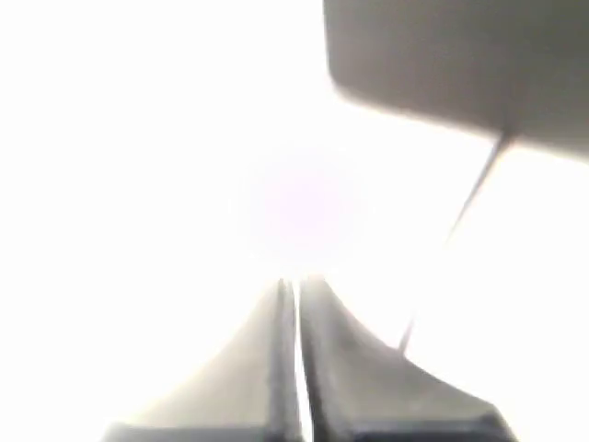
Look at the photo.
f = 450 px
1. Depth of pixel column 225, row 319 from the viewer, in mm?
233
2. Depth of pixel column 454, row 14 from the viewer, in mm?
212
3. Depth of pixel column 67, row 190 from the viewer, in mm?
290
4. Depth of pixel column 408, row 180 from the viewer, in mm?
259
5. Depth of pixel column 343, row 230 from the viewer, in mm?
249
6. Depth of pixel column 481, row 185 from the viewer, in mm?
250
